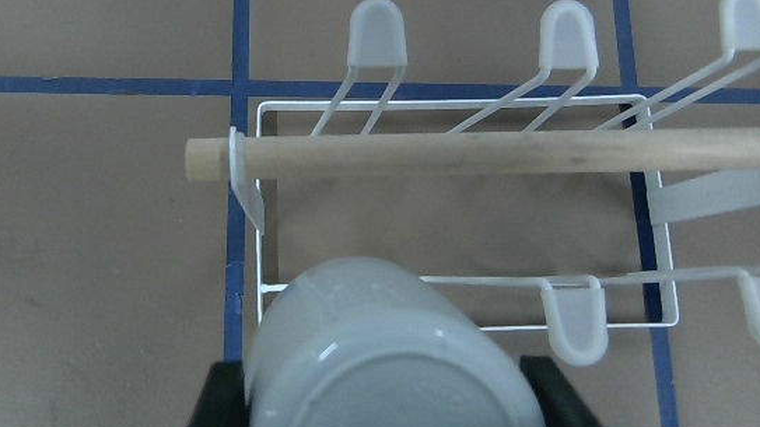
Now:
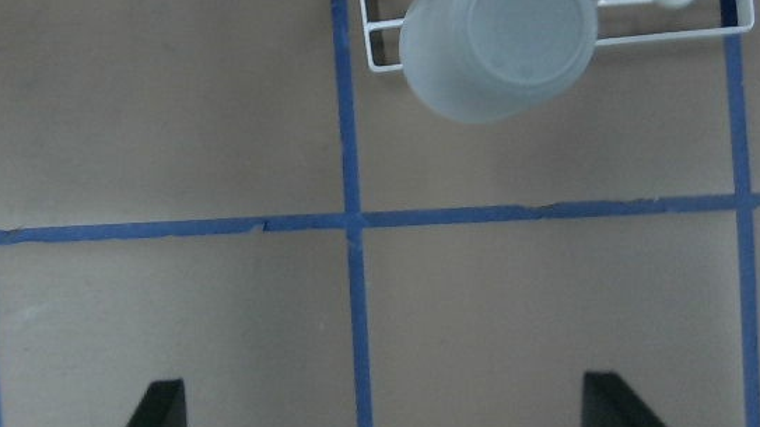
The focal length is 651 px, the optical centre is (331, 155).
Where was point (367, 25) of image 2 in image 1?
[261, 287]
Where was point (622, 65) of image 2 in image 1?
[543, 351]
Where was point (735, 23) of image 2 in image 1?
[659, 318]
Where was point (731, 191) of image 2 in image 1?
out of view
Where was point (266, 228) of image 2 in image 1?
out of view
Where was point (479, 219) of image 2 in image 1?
out of view
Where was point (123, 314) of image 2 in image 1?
out of view
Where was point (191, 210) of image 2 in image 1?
out of view
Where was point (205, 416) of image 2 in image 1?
out of view
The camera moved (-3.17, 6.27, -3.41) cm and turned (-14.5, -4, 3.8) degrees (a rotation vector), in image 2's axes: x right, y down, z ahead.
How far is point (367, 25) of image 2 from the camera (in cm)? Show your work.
Match in image 1: (261, 287)
Lens distortion: small
With the camera's turn undone = (261, 287) rotated by (14.5, 4, -3.8) degrees = (311, 123)
Shift in y = 123 - 25 = 98 px
Pixels from centre = 123 - 155 = -32 px
Depth = (focal length * move down - pixels from centre * move ahead) / shift = (651 * 6.27 - (-32) * (-3.41)) / 98 = (4081.77 - 109.12) / 98 = 3972.65 / 98 = 40.5 cm
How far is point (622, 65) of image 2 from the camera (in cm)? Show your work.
Match in image 1: (543, 351)
Lens distortion: small
With the camera's turn undone = (543, 351) rotated by (14.5, 4, -3.8) degrees = (592, 168)
Shift in y = 168 - 65 = 103 px
Pixels from centre = 168 - 155 = 13 px
Depth = (focal length * move down - pixels from centre * move ahead) / shift = (651 * 6.27 - 13 * (-3.41)) / 103 = (4081.77 - (-44.33)) / 103 = 4126.1 / 103 = 40.1 cm
